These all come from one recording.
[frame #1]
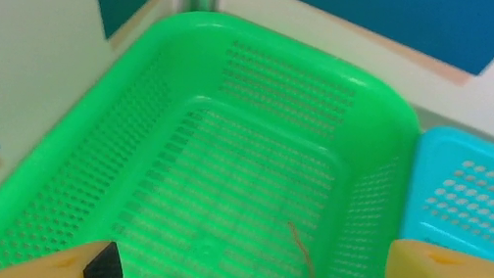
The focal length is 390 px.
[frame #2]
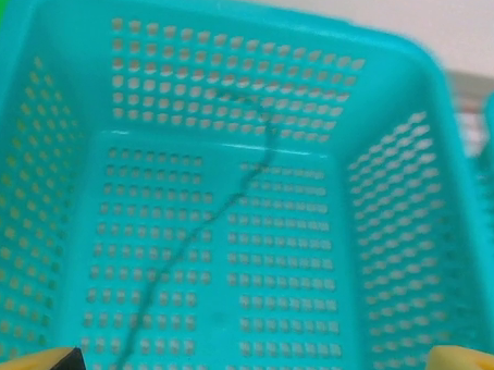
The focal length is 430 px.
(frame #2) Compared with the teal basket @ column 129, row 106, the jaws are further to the right in the image.
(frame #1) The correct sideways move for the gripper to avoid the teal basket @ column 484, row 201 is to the left.
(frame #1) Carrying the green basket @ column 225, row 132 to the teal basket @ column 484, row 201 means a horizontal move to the right in the frame.
